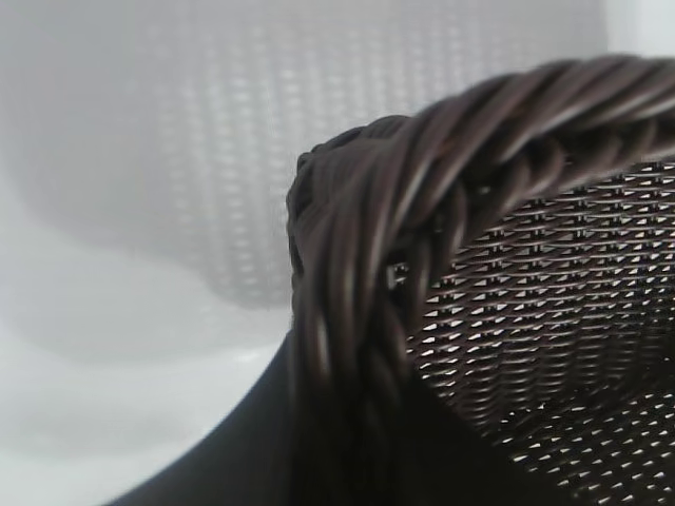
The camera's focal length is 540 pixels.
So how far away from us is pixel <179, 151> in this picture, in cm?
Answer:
23.8 centimeters.
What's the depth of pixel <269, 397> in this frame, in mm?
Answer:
88 millimeters.
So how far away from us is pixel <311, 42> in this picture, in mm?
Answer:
251 millimeters.
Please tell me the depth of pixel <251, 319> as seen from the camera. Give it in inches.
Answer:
10.4 inches.
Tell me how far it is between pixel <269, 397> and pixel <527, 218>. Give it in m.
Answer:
0.157 meters.
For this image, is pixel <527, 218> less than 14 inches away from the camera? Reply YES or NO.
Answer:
YES.
